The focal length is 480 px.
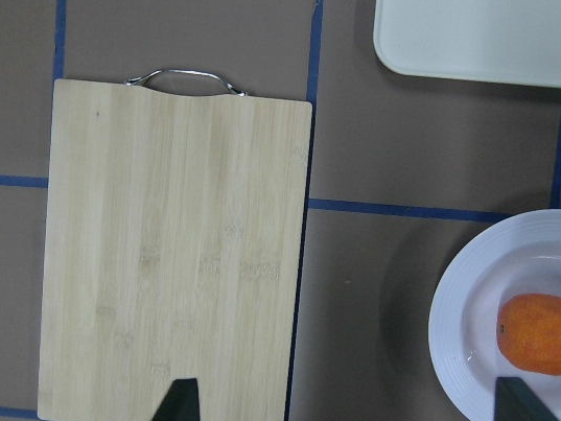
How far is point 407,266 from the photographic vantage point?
469 mm

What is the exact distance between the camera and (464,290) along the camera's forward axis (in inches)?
17.26

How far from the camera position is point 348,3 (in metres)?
0.448

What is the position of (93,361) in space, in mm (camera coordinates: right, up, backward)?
(-185, -150, -488)

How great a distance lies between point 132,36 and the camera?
463mm

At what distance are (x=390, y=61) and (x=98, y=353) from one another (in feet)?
1.307

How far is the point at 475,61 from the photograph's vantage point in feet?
1.447

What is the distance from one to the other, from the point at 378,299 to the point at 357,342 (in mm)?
48

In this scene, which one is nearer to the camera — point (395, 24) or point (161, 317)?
point (395, 24)

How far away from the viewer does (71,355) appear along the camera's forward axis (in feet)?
1.604

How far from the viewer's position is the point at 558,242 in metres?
0.438

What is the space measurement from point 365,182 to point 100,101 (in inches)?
10.25

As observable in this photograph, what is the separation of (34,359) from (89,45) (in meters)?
0.317

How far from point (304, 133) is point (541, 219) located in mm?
230

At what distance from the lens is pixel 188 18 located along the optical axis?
1.505 feet

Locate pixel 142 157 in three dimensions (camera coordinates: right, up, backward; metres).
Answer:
(-0.130, 0.050, -0.464)

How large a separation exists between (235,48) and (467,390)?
0.390m

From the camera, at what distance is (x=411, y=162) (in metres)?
0.458

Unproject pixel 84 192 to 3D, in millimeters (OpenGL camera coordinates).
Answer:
(-187, 17, -472)

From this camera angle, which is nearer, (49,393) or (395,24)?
(395,24)
